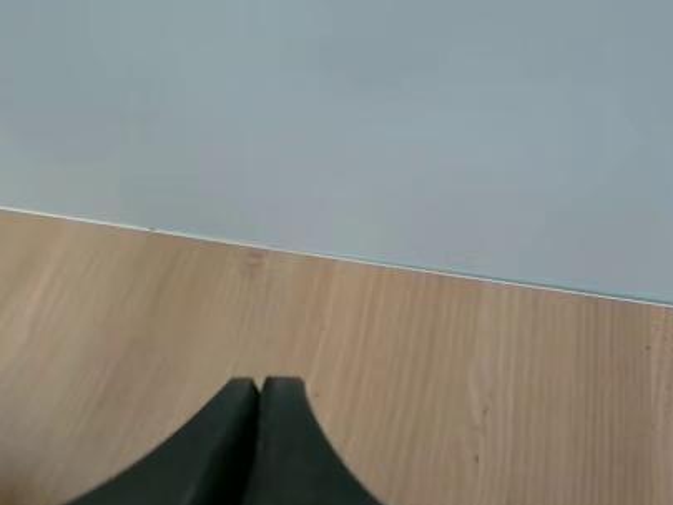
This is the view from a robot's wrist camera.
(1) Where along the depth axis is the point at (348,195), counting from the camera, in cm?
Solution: 32.1
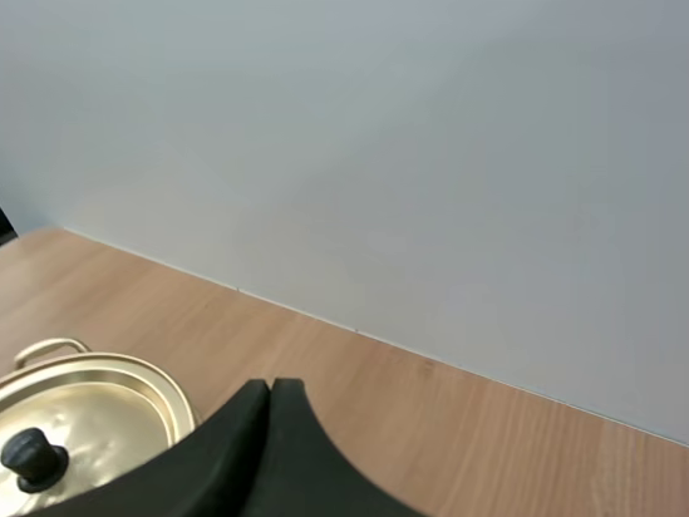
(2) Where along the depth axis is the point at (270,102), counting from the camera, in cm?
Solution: 34.3
